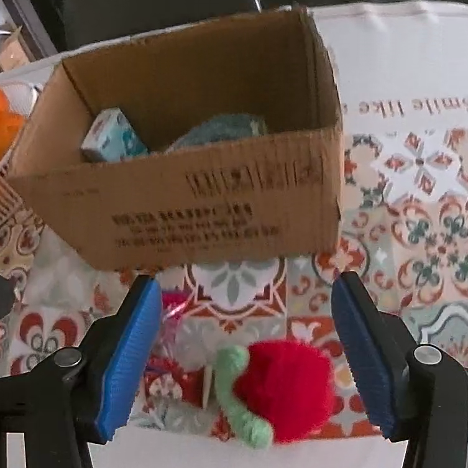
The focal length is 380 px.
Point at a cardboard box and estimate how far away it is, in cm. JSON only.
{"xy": [265, 196], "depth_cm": 24.6}
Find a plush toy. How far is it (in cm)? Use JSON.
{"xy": [275, 392], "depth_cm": 20.5}
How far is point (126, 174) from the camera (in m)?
0.229
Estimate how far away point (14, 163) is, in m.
0.245
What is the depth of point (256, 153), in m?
0.213
